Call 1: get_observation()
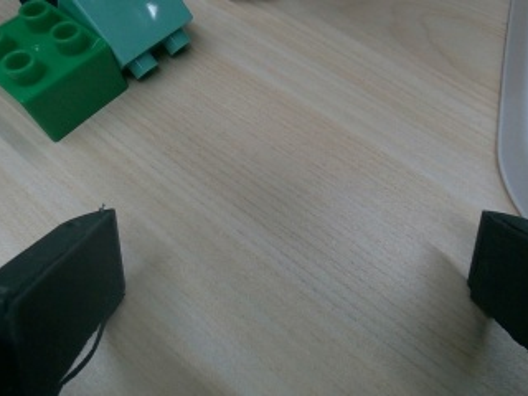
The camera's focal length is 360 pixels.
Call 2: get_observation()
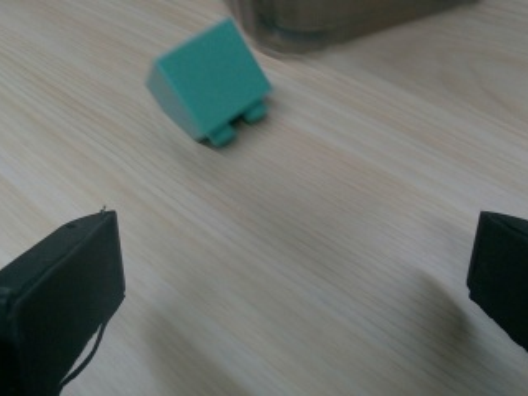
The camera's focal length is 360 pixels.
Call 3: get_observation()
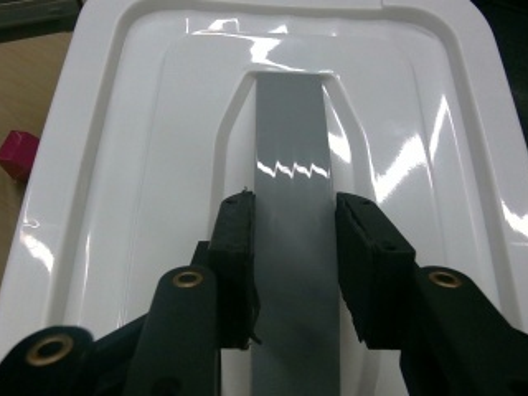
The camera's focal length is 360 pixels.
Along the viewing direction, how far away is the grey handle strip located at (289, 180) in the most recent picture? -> 113 millimetres
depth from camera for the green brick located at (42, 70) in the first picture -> 106 millimetres
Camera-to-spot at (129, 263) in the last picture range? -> 141 millimetres
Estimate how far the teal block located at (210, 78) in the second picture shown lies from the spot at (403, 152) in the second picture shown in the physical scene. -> 73 millimetres
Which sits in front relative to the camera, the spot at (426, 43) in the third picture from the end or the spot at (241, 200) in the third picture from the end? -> the spot at (241, 200) in the third picture from the end
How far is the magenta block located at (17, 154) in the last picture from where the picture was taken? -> 297 millimetres
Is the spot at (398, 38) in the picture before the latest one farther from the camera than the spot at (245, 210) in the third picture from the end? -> yes
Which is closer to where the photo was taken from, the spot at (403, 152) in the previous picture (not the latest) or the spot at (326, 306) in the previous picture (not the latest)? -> the spot at (326, 306) in the previous picture (not the latest)
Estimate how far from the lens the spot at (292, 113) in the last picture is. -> 131 millimetres
